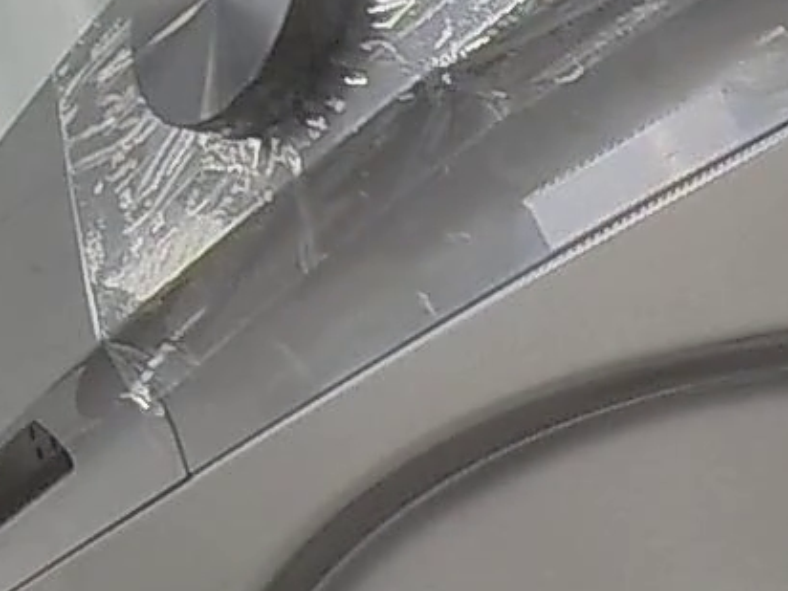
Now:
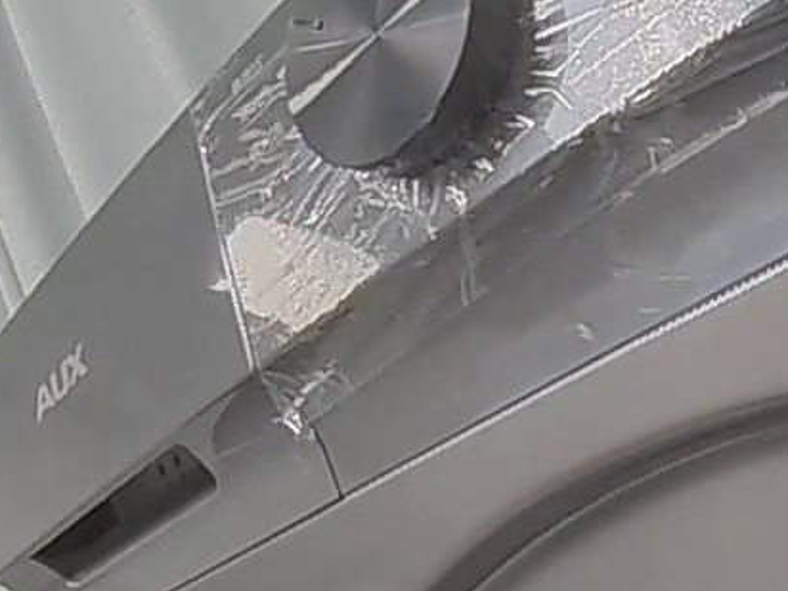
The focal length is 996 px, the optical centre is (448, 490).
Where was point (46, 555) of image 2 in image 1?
out of view
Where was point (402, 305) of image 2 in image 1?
[243, 271]
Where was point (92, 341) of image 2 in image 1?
out of view
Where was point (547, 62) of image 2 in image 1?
[383, 13]
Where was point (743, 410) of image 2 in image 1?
[583, 381]
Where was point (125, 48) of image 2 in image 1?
[55, 36]
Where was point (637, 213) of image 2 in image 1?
[475, 172]
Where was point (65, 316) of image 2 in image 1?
out of view
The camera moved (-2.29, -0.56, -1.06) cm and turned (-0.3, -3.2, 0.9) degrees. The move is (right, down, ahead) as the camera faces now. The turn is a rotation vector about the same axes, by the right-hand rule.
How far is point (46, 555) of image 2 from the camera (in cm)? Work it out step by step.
Match in image 1: out of view, so can't triangulate
Estimated depth ~ 36.1 cm
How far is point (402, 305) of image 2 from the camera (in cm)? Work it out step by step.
Match in image 1: (243, 271)
Lens distortion: small
Without the rotation = (243, 271) rotated by (0.3, 3.2, -0.9) degrees = (297, 271)
Parallax in x = 297 - 402 = -105 px
Pixels from centre = 297 - 448 = -151 px
Depth = (focal length * move right - pixels from centre * move ahead) / parallax = (996 * (-2.29) - (-151) * (-1.06)) / (-105) = (-2280.84 - 160.06) / (-105) = -2440.9 / (-105) = 23.2 cm
